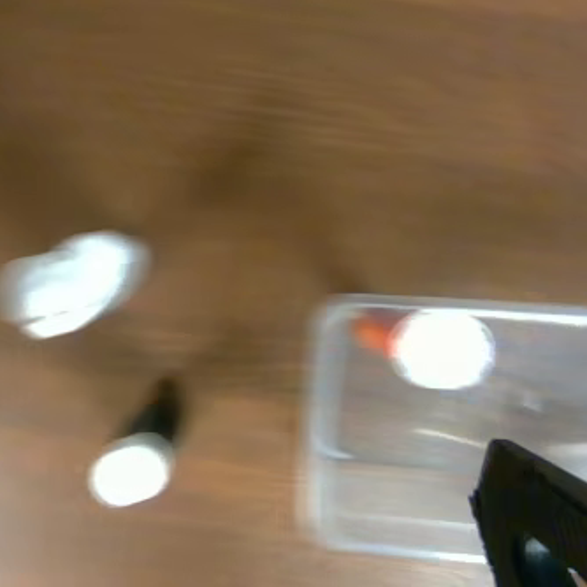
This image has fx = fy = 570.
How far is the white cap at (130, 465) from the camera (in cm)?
28.0
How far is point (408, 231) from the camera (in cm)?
38.5
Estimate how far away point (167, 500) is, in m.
0.395
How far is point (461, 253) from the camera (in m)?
0.384
